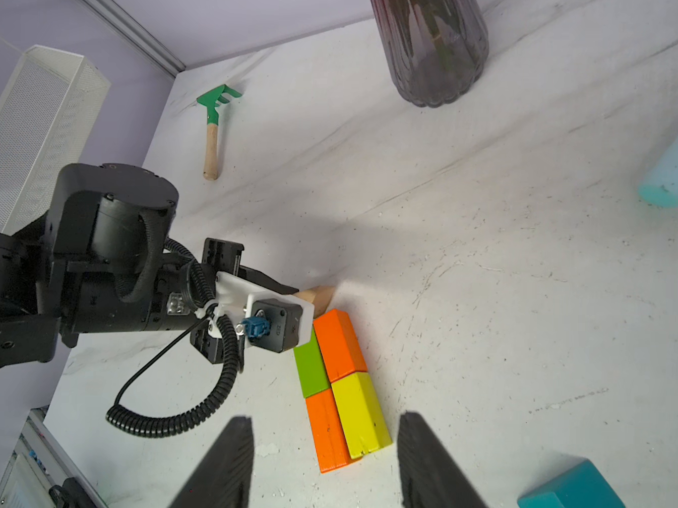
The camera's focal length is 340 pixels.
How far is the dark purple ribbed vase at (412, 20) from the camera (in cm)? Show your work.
Physical size ~ 9.1 cm
Edges: (378, 30), (476, 3)
Size in the image = sqrt((476 - 378)**2 + (30 - 3)**2) = 102 px
Distance = focal length * physical size / size in the image = 340 * 9.1 / 102 = 30.3 cm
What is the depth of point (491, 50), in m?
0.370
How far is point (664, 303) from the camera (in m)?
0.241
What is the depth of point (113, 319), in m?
0.254
